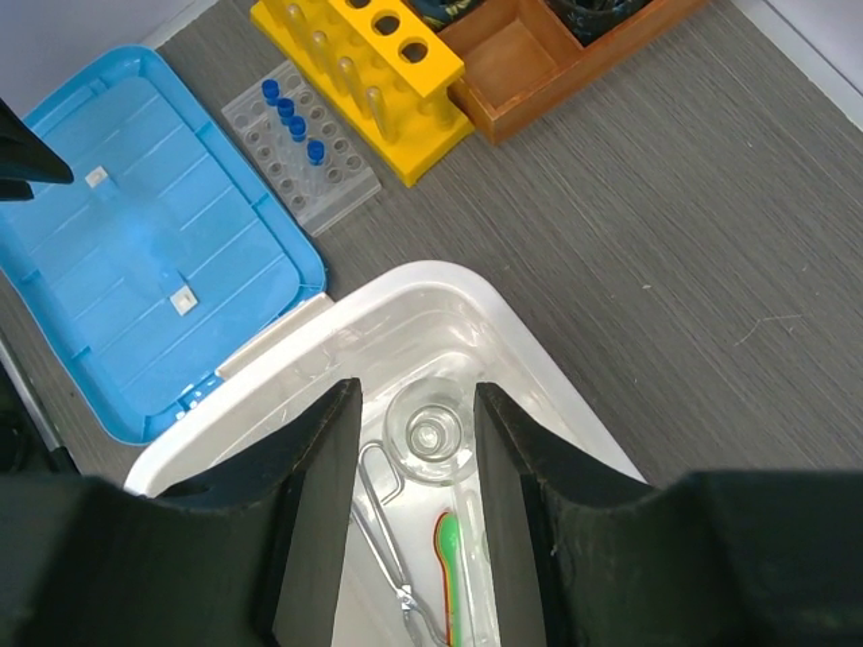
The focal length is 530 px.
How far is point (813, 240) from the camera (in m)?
0.41
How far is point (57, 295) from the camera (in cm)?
48.8
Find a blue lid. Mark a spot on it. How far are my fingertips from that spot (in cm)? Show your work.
Where the fingertips would meet: at (416, 393), depth ~ 14.9 cm
Blue lid: at (149, 266), depth ~ 47.7 cm
Forward = object depth - fingertip depth = 47.7 - 14.9 = 32.8 cm
Right of the fingertips ~ -24.7 cm
Down from the fingertips ~ -7.5 cm
Straight-line distance = sqrt(forward**2 + right**2 + down**2) = sqrt(32.8**2 + (-24.7)**2 + (-7.5)**2) = 41.7 cm
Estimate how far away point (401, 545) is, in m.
0.42
